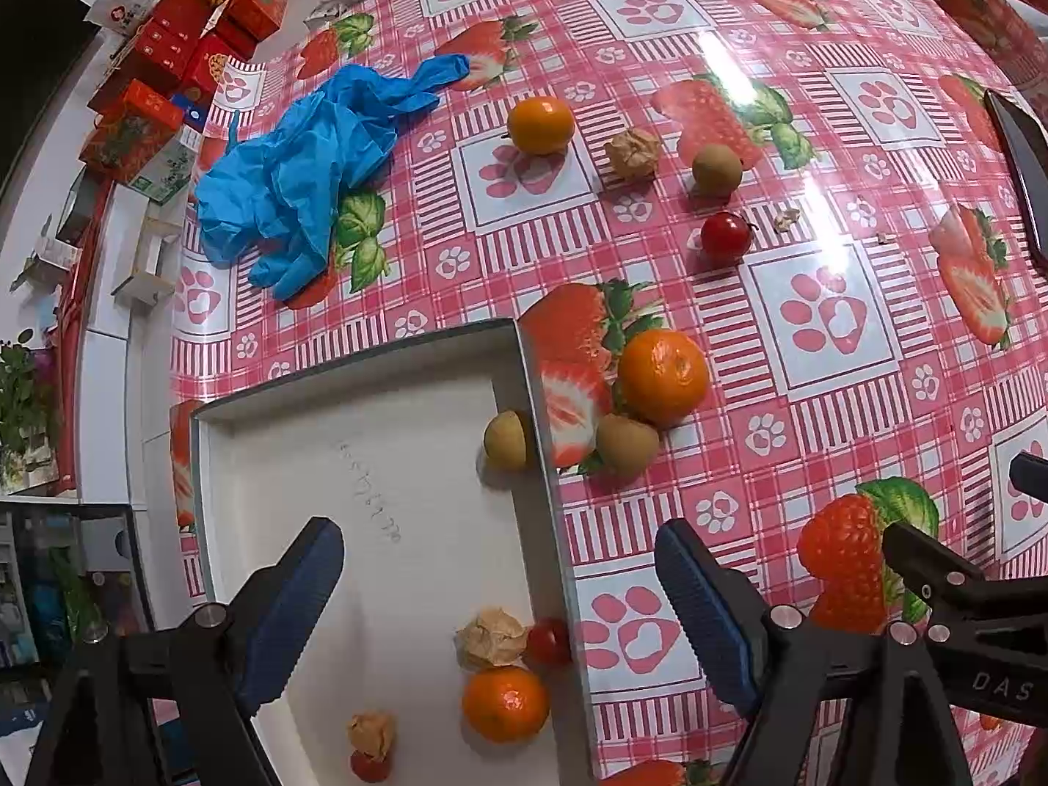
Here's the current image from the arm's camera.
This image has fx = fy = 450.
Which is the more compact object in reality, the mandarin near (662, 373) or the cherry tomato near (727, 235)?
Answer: The cherry tomato.
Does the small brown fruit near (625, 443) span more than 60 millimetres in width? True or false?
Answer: False.
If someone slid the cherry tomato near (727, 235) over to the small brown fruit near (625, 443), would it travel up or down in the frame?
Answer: Down.
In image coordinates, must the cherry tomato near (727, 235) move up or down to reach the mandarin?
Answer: Down.
